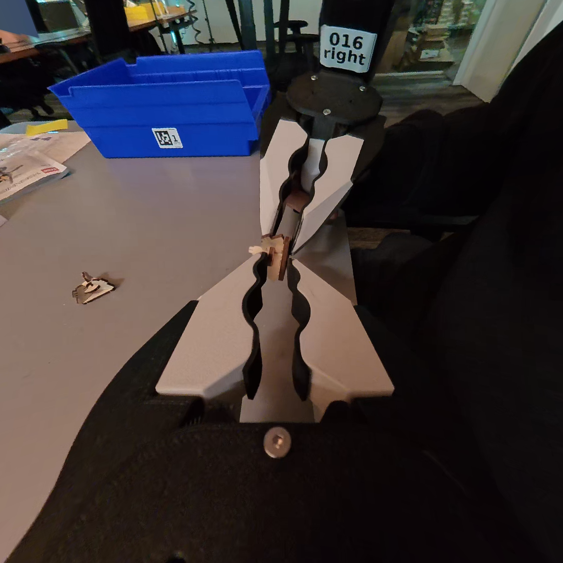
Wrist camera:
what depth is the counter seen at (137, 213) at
311 millimeters, roughly.
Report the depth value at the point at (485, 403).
That's 129 millimeters.
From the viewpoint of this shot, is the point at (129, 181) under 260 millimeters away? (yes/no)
no
